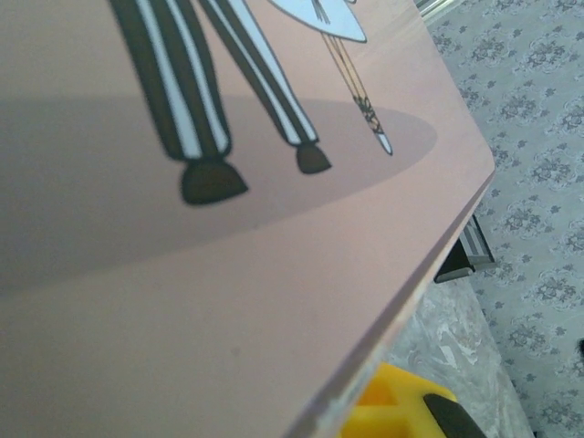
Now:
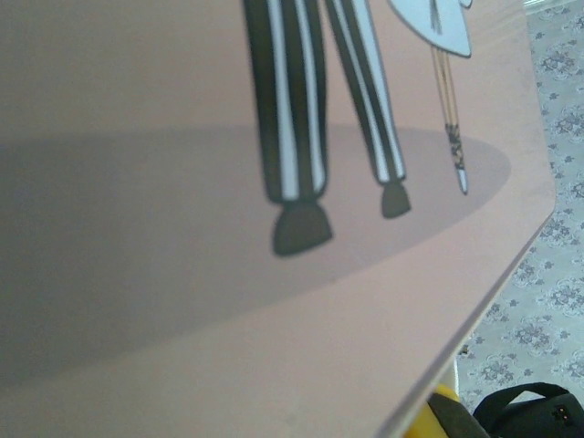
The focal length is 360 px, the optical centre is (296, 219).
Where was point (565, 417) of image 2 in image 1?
out of view
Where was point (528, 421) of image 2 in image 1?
out of view
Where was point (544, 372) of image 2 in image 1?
out of view
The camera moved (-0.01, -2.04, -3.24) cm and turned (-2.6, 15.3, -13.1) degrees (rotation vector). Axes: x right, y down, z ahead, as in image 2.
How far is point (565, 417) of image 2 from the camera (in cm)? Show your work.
In image 1: out of view, so can't triangulate
Depth by eye ≈ 20.7 cm
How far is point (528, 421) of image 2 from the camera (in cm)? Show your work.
In image 1: out of view, so can't triangulate
Depth by eye ≈ 21.4 cm
